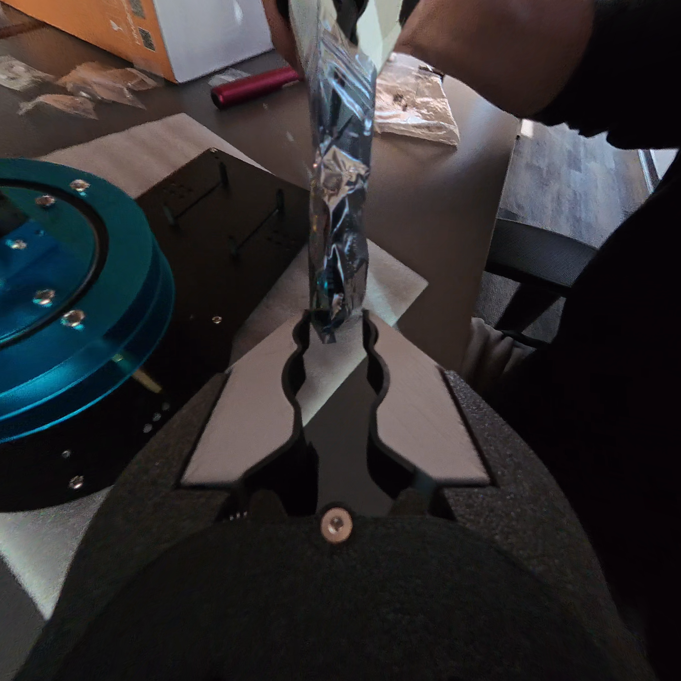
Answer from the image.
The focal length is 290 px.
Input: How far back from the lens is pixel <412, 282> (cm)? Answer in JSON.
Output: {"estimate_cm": 23.9}
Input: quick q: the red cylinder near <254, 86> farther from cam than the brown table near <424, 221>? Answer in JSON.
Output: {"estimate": true}
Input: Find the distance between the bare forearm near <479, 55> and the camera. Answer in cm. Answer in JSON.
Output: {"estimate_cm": 27.9}
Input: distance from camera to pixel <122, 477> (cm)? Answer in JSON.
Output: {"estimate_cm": 6.3}
